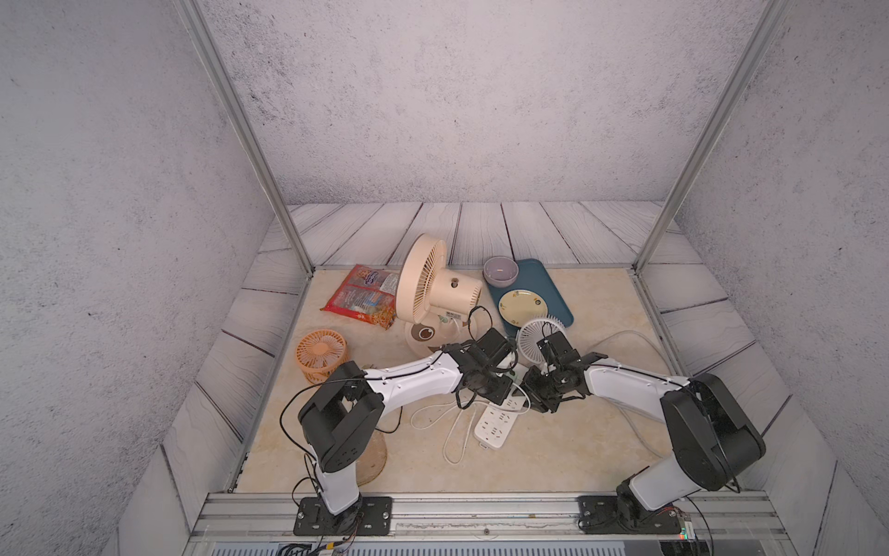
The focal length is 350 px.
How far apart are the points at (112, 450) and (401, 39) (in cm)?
93.4
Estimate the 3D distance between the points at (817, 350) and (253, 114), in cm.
133.0
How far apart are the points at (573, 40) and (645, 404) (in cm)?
76.3
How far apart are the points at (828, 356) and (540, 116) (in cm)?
77.2
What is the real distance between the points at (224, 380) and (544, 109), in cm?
101.5
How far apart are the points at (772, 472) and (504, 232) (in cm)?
88.7
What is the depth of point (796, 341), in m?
0.698
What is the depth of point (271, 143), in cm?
93.2
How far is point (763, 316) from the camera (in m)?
0.777
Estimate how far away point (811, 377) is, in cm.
67.1
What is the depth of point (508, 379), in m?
0.768
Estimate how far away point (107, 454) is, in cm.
54.6
